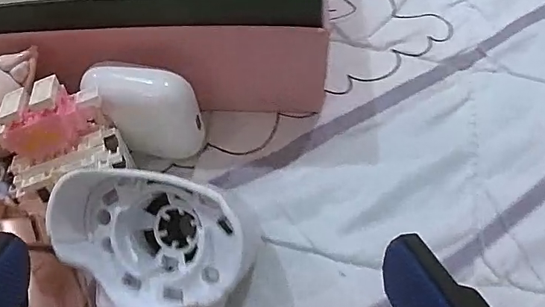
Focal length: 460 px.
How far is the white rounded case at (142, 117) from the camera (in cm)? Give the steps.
Actual size ≈ 3.2 cm
Edge pixels: (141, 155), (145, 66)
Apparent size = √((145 - 141)² + (155 - 66)²) = 89 px
Distance = focal length × actual size / apparent size = 460 × 3.2 / 89 = 16.5 cm
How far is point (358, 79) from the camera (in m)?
0.184
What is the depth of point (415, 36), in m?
0.192
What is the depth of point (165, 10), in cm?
14.7
